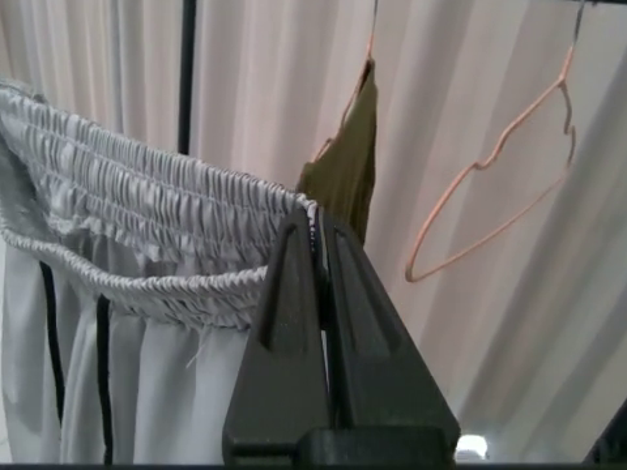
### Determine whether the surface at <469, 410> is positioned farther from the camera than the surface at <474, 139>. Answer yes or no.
Yes.

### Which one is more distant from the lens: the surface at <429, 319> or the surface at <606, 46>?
surface at <429, 319>

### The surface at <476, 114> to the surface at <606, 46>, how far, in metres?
0.28

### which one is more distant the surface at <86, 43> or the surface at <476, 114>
surface at <86, 43>

